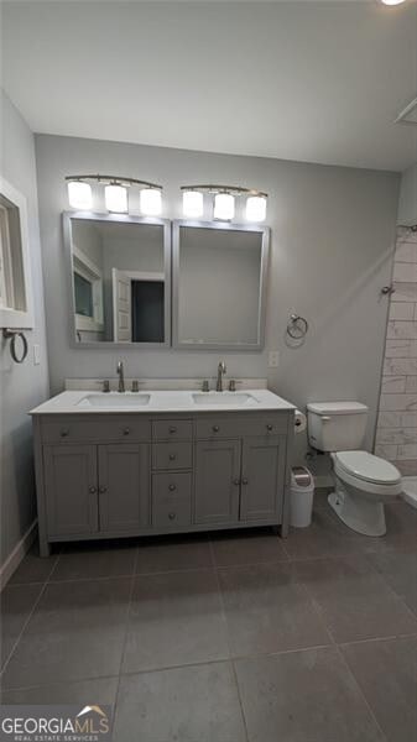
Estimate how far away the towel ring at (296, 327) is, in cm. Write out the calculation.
Endpoints: (296, 314), (296, 341)
Physical span: about 20.0 cm
Apparent span = 341 - 314 = 27 px
Focal length: about 300 px
Depth = focal length * physical span / apparent span = 300 * 20.0 / 27 = 222.2 cm
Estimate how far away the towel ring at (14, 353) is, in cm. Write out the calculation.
Endpoints: (5, 328), (22, 363)
Physical span: about 20.4 cm
Apparent span = sqrt((22 - 5)^2 + (363 - 328)^2) = 39 px
Depth = focal length * physical span / apparent span = 300 * 20.4 / 39 = 156.9 cm
